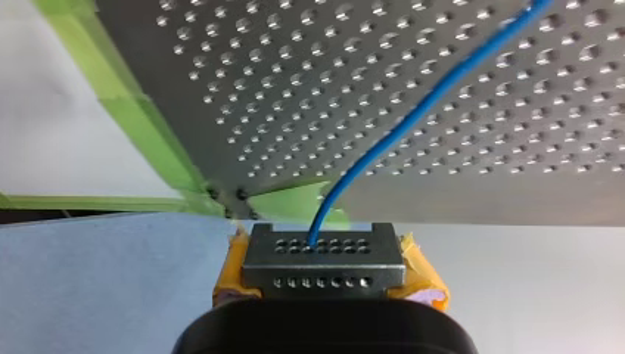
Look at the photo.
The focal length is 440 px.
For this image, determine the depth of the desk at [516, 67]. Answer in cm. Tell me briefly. The desk at [516, 67] lies at roughly 24.7 cm from the camera.
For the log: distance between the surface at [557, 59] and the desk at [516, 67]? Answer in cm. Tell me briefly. The distance separating the surface at [557, 59] and the desk at [516, 67] is roughly 2.0 cm.
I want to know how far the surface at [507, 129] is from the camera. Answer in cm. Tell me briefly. From where the picture was taken, the surface at [507, 129] is about 28.3 cm away.
